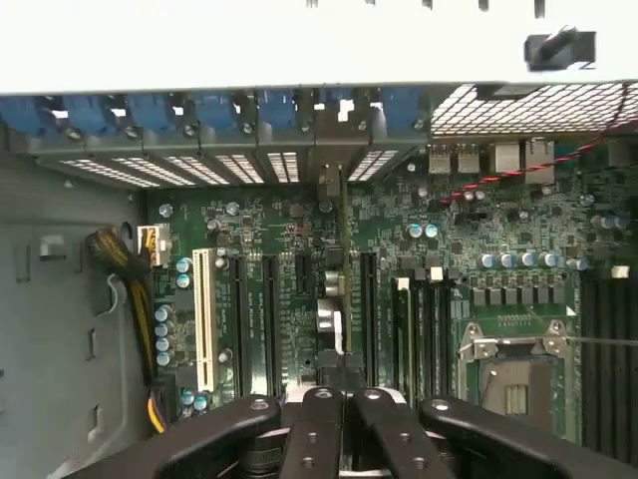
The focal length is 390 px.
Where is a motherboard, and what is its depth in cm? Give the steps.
Position in the image: (451, 281)
Endpoints: (154, 297), (581, 293)
Apparent size = sqrt((581 - 154)**2 + (297 - 293)**2) = 427 px
Actual size ~ 27.6 cm
Depth = focal length * actual size / apparent size = 390 * 27.6 / 427 = 25.2 cm
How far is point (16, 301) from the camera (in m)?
0.141
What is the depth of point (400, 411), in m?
0.104
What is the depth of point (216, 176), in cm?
20.3
